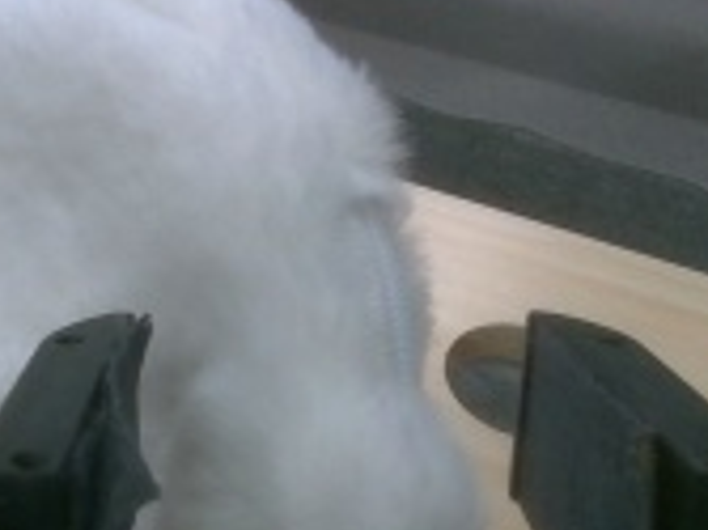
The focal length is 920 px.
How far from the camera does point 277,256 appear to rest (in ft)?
0.326

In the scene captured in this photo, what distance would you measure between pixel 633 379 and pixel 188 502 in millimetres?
45

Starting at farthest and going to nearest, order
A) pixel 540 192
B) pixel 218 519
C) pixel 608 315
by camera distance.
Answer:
pixel 540 192 > pixel 608 315 > pixel 218 519

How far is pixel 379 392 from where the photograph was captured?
0.097 m

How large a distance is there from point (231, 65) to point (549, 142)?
1567 millimetres

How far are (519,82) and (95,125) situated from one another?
1707mm

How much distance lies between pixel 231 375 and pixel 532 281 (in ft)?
0.877

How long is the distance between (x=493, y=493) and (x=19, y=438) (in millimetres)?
224

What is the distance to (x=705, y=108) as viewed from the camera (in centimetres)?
176.6

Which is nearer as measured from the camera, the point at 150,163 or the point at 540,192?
the point at 150,163

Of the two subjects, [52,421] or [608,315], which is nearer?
[52,421]

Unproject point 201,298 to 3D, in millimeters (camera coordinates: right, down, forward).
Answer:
(-16, 4, 95)

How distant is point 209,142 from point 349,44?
1722 mm

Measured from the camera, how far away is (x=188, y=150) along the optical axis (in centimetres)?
10.3

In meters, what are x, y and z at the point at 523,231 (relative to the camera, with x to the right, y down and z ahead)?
(0.065, -0.013, 0.372)

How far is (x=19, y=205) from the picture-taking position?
116 millimetres

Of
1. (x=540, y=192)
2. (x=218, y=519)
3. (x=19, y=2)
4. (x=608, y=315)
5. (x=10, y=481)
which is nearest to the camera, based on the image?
(x=10, y=481)

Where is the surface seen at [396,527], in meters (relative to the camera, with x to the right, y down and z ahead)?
(0.004, 0.027, 0.093)

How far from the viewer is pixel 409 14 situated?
189.2cm

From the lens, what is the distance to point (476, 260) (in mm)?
354

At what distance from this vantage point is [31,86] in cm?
11.3

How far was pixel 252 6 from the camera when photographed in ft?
0.372

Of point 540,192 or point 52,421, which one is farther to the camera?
point 540,192
